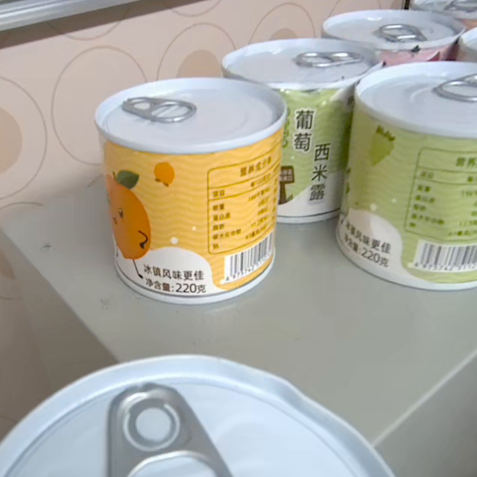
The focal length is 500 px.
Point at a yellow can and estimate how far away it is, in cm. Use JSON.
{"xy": [189, 132], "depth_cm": 17.8}
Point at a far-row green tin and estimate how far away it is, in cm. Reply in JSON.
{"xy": [453, 126], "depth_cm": 17.2}
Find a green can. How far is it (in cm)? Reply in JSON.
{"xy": [314, 70], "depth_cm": 23.2}
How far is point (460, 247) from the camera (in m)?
0.192
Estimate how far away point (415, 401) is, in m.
0.164
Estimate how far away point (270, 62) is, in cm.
24.1
